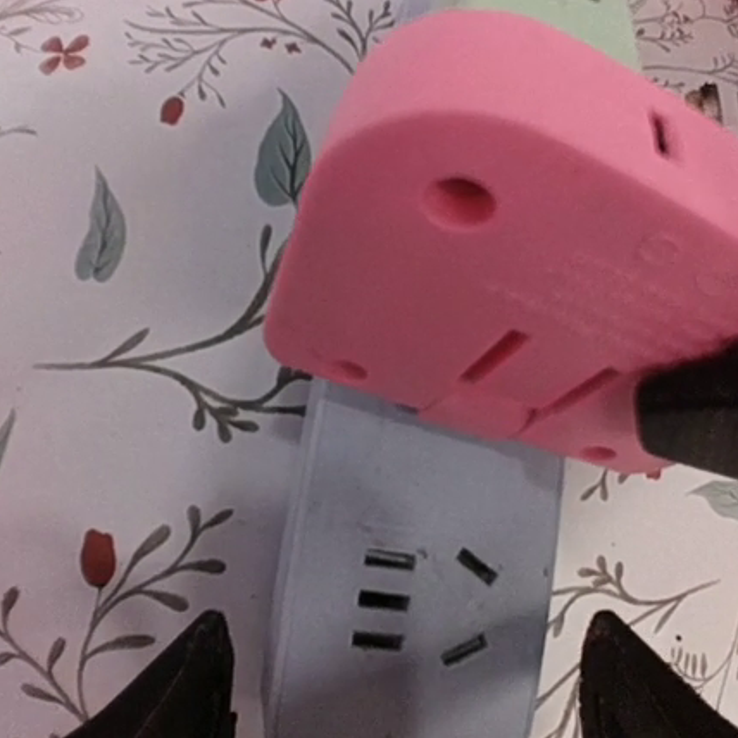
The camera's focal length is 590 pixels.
1. Assuming they are the same real size, which would fill less of this camera's frame, the power strip seen at (421, 542) or the pink plug seen at (528, 231)?
The power strip.
2. In a coordinate system for this image where y increases upward, would the pink plug seen at (528, 231) get a lower y value than the power strip seen at (421, 542)?
No.
